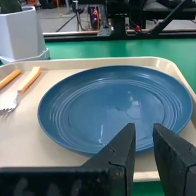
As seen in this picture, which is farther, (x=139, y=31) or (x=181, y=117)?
(x=139, y=31)

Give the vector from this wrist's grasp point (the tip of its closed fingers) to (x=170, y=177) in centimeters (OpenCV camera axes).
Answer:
(0.2, 1.4, -3.6)

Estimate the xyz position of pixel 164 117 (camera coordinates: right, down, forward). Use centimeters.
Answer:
(12.7, 3.7, 32.4)

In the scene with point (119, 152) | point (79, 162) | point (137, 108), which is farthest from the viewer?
point (137, 108)

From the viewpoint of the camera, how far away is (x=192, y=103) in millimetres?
292

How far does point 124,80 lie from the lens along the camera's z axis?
0.46 metres

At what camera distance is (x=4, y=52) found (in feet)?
2.16

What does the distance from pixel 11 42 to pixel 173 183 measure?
0.66 m

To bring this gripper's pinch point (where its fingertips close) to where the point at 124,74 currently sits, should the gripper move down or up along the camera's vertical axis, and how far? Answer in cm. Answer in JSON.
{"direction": "up", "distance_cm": 8.4}

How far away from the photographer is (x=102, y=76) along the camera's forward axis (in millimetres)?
482

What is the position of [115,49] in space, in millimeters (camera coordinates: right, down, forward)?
(82, -221, 800)

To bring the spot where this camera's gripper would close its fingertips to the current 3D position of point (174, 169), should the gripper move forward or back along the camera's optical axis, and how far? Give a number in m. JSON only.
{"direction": "back", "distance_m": 0.041}

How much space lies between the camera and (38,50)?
68.3 cm

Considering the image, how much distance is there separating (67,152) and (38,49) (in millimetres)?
494

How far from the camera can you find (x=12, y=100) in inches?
18.39

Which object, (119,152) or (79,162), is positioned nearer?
(119,152)

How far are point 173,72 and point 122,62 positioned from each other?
18.8cm

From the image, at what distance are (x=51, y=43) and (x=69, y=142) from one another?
0.81 meters

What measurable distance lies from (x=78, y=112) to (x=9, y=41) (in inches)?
15.20

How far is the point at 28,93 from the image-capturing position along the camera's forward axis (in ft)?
1.63

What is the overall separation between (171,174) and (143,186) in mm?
180

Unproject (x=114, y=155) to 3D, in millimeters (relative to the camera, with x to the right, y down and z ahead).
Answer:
(6, 22, 65)

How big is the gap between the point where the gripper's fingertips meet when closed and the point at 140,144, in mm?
186

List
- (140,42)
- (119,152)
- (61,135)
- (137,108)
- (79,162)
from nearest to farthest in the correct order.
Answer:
(119,152)
(79,162)
(61,135)
(137,108)
(140,42)

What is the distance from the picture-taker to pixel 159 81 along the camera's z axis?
0.41 metres

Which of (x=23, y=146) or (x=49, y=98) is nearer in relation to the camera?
(x=23, y=146)

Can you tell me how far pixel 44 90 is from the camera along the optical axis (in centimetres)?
50.3
